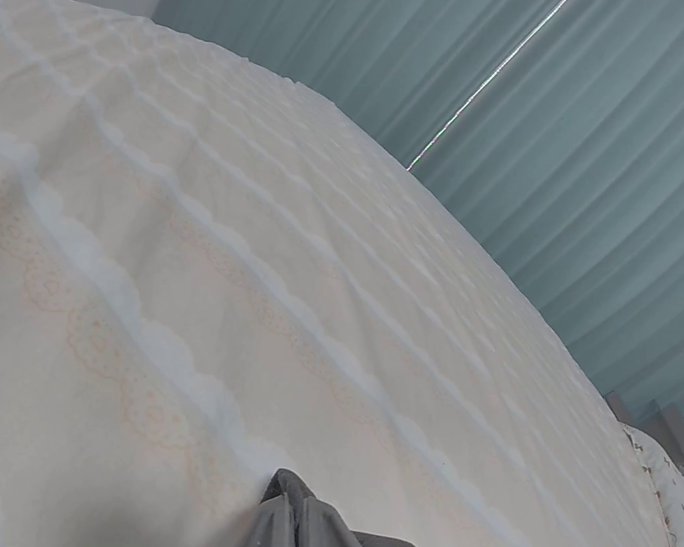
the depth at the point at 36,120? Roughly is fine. 14 cm
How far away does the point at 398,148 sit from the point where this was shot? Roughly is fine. 135 cm
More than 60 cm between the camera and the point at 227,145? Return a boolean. false
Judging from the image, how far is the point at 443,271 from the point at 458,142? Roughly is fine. 100 cm
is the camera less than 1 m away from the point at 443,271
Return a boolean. true
